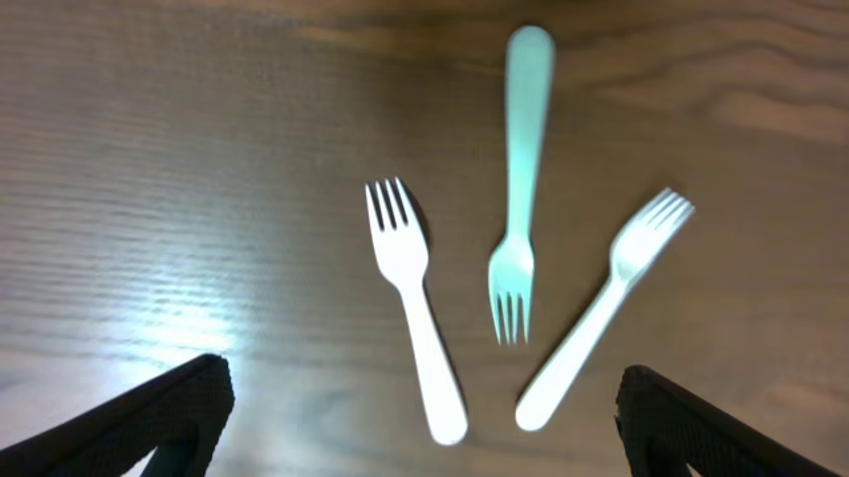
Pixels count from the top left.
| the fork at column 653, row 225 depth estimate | 245 mm |
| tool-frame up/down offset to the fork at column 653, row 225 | down by 25 mm |
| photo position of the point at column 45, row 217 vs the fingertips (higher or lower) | higher |
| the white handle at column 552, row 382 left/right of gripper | right |
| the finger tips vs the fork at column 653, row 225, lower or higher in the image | lower |
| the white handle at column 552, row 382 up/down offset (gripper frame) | down by 117 mm |
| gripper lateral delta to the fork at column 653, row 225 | right by 132 mm |
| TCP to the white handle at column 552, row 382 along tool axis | 128 mm |
